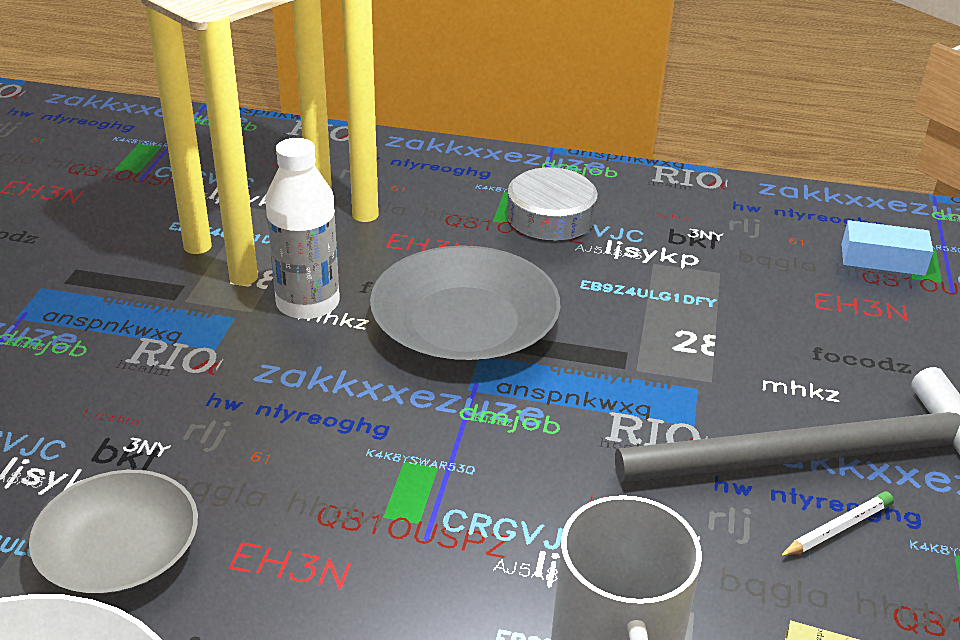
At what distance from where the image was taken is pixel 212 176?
1161 millimetres

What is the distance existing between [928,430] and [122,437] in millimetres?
601

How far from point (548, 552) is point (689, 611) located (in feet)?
0.466

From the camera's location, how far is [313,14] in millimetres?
1026

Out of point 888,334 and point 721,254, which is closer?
point 888,334

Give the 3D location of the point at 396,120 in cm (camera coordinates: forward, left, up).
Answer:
(247.9, 17.9, 42.9)

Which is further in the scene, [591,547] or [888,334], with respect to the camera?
[888,334]

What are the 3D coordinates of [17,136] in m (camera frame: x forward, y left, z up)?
(1.215, 0.487, 0.193)

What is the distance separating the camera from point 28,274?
102.1 cm

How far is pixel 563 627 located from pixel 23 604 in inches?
12.12

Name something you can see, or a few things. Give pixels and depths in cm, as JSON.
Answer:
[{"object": "plate", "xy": [465, 302], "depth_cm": 99.9}, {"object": "bottle", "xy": [302, 234], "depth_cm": 92.9}]

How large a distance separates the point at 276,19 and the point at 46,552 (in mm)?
1816

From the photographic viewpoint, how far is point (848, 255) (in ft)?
3.476

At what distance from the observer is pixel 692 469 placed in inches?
32.74

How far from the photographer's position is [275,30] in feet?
7.906

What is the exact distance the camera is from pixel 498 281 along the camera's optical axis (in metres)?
1.016

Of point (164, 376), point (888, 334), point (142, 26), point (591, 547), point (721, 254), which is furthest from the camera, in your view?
point (142, 26)

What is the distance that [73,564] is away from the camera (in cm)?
76.0
